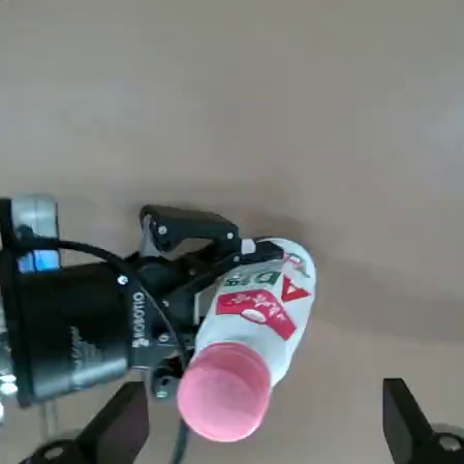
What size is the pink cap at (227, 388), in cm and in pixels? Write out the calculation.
True size ~ 4.3 cm
Endpoints: (203, 436), (248, 347)
Apparent size = sqrt((248 - 203)**2 + (436 - 347)**2) = 100 px
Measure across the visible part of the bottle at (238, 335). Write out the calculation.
True size ~ 5.0 cm
Endpoints: (204, 320), (290, 358)
Apparent size = sqrt((290 - 204)**2 + (358 - 320)**2) = 94 px
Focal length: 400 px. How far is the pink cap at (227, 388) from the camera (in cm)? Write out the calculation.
Depth = focal length * true size / apparent size = 400 * 4.3 / 100 = 17.2 cm
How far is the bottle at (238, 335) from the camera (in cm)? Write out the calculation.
Depth = focal length * true size / apparent size = 400 * 5.0 / 94 = 21.3 cm
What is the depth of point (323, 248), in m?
0.356
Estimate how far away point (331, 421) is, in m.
0.387
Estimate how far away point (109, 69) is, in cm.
34.4
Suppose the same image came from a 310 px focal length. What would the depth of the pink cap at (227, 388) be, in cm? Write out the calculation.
Depth = focal length * true size / apparent size = 310 * 4.3 / 100 = 13.3 cm
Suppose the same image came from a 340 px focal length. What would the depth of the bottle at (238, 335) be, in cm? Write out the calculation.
Depth = focal length * true size / apparent size = 340 * 5.0 / 94 = 18.1 cm
